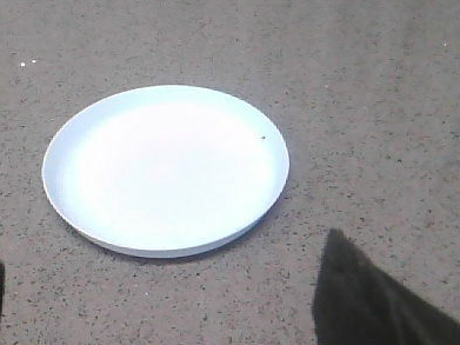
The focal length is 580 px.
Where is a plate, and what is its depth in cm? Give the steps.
Pixel: (165, 170)
Endpoints: (41, 171), (287, 171)
Size in the image = 287 - 41 = 246 px
Real size: about 18.2 cm
Depth = focal length * real size / size in the image = 580 * 18.2 / 246 = 42.9 cm
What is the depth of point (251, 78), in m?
0.543
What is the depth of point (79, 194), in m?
0.436
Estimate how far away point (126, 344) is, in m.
0.341
